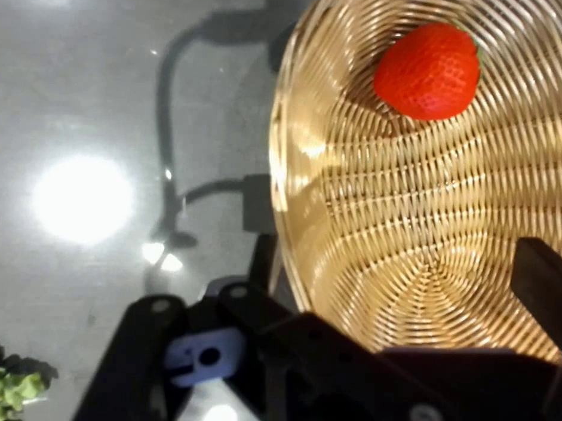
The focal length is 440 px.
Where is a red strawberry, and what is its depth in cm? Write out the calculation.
Pixel: (427, 73)
Opposite edges: (376, 71), (479, 71)
Span in the image = 479 − 376 = 103 px
Actual span ≈ 4.6 cm
Distance from the camera = focal length × actual span ÷ span in the image = 440 × 4.6 ÷ 103 = 19.7 cm
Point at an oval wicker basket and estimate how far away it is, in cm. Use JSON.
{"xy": [408, 197], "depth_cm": 24.4}
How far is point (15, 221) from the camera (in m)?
0.20
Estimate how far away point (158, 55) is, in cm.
20.7
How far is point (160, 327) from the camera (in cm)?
9.9
